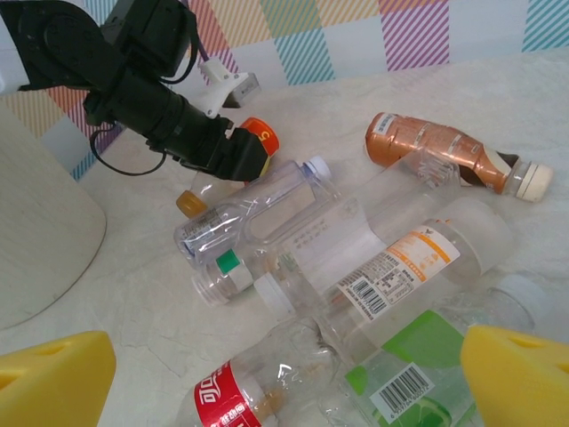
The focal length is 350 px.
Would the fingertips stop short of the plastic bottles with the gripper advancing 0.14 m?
Yes.
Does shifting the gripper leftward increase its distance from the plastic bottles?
Yes.
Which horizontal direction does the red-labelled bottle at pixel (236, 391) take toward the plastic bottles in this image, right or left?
Right.
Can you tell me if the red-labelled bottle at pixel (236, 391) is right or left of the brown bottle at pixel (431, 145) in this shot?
Left.
